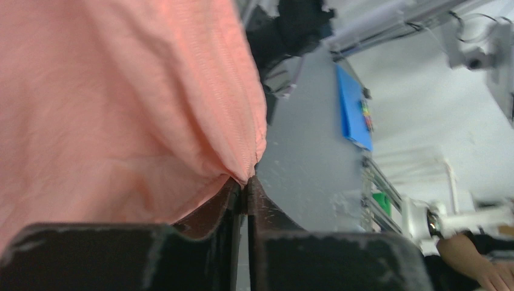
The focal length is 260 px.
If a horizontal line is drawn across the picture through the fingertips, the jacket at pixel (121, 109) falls above it.
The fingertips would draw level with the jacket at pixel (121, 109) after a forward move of 0.05 metres.
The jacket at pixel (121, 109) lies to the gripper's left.
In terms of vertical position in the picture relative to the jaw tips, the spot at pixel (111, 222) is further down.
